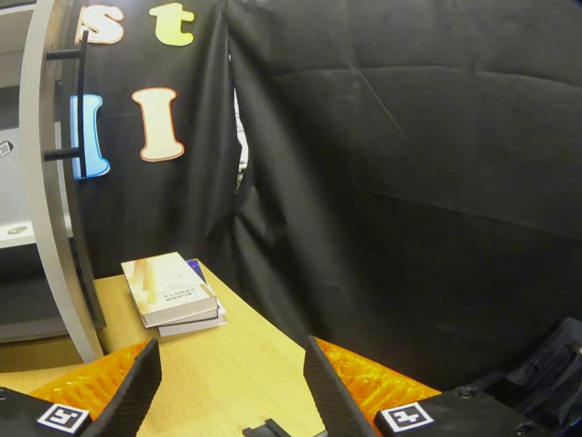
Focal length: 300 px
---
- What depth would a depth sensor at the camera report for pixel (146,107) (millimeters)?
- Looks like 856 mm.
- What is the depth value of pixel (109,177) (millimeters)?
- I'd estimate 801 mm.
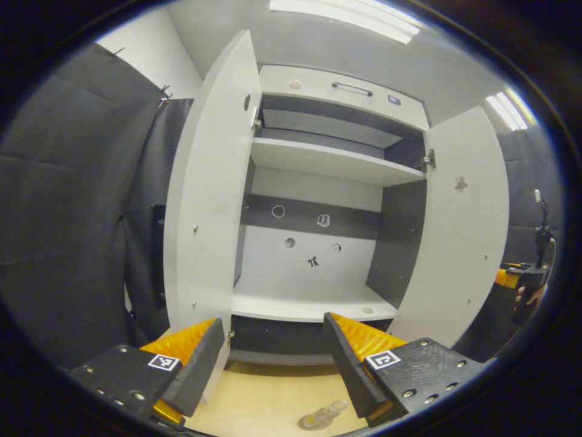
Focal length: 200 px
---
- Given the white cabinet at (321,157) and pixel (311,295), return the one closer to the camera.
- The white cabinet at (321,157), by the look of it.
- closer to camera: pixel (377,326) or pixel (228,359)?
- Pixel (228,359) is nearer.
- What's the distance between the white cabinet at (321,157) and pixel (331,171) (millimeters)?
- About 133 mm apart.
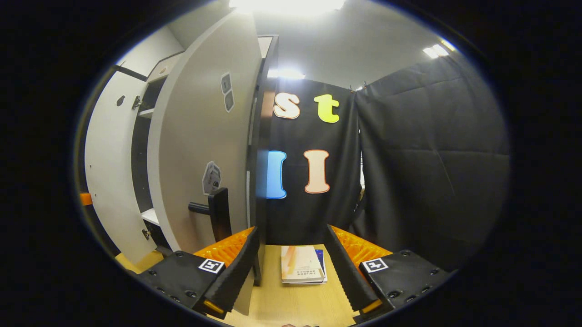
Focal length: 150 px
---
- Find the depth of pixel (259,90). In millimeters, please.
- Around 288 mm.
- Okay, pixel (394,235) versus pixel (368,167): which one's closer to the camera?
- It's pixel (394,235).
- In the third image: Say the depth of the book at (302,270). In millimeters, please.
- 467 mm from the camera.
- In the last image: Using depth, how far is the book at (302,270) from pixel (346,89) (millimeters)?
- I get 1425 mm.
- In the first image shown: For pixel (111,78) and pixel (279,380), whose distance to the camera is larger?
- The more distant is pixel (111,78).
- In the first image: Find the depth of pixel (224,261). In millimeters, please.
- 1238 mm, roughly.
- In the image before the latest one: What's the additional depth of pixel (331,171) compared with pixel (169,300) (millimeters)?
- by 471 mm
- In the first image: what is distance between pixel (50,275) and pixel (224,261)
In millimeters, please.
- They're about 1084 mm apart.
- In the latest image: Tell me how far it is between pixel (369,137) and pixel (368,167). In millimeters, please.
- Looks like 218 mm.
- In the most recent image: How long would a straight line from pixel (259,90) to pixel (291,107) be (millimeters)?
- roughly 628 mm
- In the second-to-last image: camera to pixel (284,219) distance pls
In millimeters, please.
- Its depth is about 690 mm.
